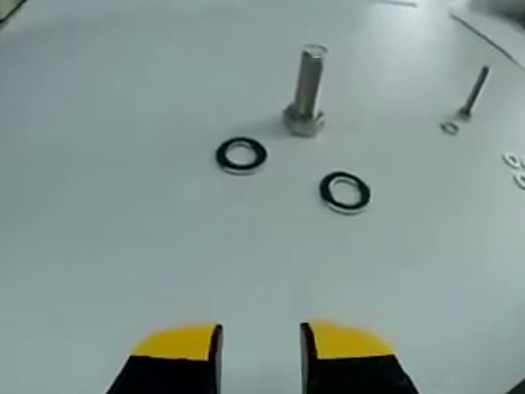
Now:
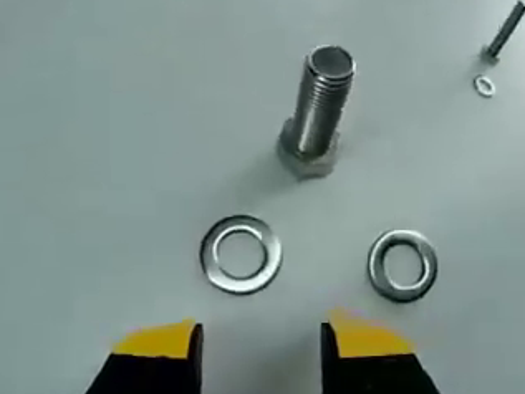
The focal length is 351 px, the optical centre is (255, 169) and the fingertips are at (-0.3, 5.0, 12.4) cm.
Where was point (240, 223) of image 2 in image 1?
[247, 143]
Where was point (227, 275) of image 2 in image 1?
[231, 165]
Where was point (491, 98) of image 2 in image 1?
[455, 136]
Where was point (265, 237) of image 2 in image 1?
[260, 152]
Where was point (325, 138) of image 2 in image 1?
[311, 102]
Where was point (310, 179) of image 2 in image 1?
[300, 136]
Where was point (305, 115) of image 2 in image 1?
[300, 88]
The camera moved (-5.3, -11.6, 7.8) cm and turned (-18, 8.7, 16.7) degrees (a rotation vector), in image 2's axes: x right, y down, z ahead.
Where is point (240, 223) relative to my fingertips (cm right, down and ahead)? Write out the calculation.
Same point in image 1: (247, 143)
Lens distortion: small
Corrected for the turn = (247, 143) rotated by (18, -8.7, -16.7) degrees = (166, 38)
Disparity in y = 38 − 223 = -185 px
Pixels from centre = 38 − 169 = -131 px
Depth = (focal length × move down − pixels from centre × move ahead) ÷ disparity = (351 × (-11.6) − (-131) × 7.8) ÷ (-185) = (-4071.6 − (-1021.8)) ÷ (-185) = -3049.8 ÷ (-185) = 16.5 cm
Right of the camera = (x − centre x) × depth ÷ focal length = (240 − 255) × 16.5 ÷ 351 = -0.7 cm
Down from the camera = (y − centre y) × depth ÷ focal length = (223 − 169) × 16.5 ÷ 351 = 2.5 cm
From the fingertips = (right, down, depth) − fingertips = (-0.7, 2.5, 16.5) − (-0.3, 5.0, 12.4) = (-0.4, -2.5, 4.1) cm
If I closed now, would that point be between the fingertips? no
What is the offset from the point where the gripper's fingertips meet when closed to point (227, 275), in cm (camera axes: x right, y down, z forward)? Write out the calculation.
Same point in image 1: (231, 165)
Lens distortion: small
Corrected for the turn = (231, 165) rotated by (18, -8.7, -16.7) degrees = (157, 67)
Disparity in y = 67 − 275 = -208 px
Pixels from centre = 67 − 169 = -102 px
Depth = (focal length × move down − pixels from centre × move ahead) ÷ disparity = (351 × (-11.6) − (-102) × 7.8) ÷ (-208) = (-4071.6 − (-795.6)) ÷ (-208) = -3276 ÷ (-208) = 15.8 cm
Right of the camera ≈ -1.3 cm
Down from the camera ≈ 4.9 cm
From the fingertips = (right, down, depth) − fingertips = (-1.3, 4.9, 15.8) − (-0.3, 5.0, 12.4) = (-1.0, -0.1, 3.4) cm
If I closed now, would that point be between the fingertips? no
